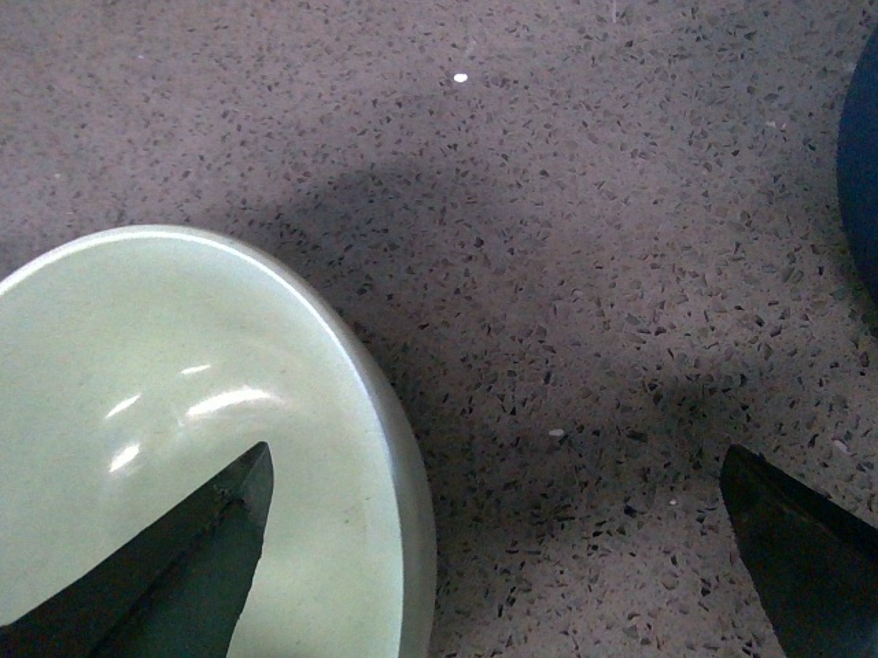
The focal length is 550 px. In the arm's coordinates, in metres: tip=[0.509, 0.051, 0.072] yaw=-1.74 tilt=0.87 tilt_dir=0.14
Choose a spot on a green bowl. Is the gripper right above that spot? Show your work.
Green bowl: pixel (166, 413)
Going straight down, the gripper lands at: (515, 467)
Error right in the image ≈ -0.094 m
Error up in the image ≈ 0.014 m
Image right, in the arm's axes = (cos(yaw), sin(yaw)) = (cos(-1.74), sin(-1.74)) = (-0.168, -0.986)
Image up, in the arm's axes = (-sin(yaw), cos(yaw)) = (0.986, -0.168)
Move = error right × image right + error up × image up = -0.094 × (-0.168, -0.986) + 0.014 × (0.986, -0.168) = (0.030, 0.090) m
New position = tip + move = (0.509, 0.051) + (0.030, 0.090) = (0.539, 0.141) m
Length of the move = √(0.030² + 0.090²) = 0.095 m
Lined up (within 0.02 m)? 0.095 ≥ 0.02, so no
